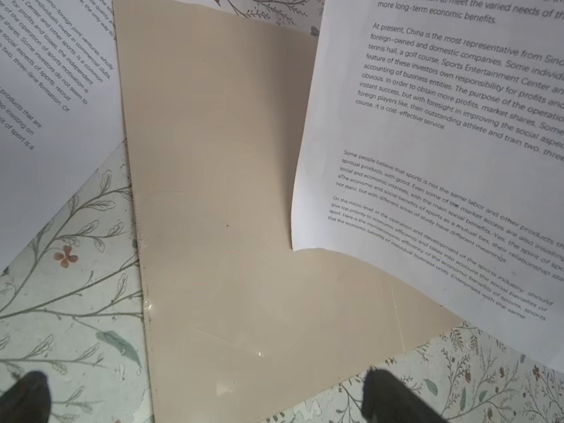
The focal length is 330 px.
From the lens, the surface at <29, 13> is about 17.9 cm away.
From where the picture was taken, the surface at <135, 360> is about 19.7 cm away.
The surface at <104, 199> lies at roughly 19.6 cm from the camera.
